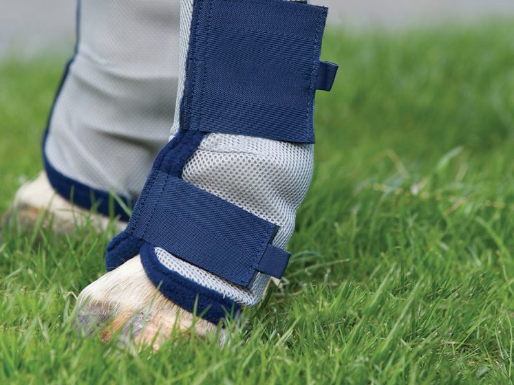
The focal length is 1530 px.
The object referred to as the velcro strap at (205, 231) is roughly 0.4 feet long.
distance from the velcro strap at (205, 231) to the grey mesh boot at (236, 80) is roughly 0.4 feet
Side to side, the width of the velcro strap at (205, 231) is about 0.2 feet.
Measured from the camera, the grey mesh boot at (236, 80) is 4.2 feet away.
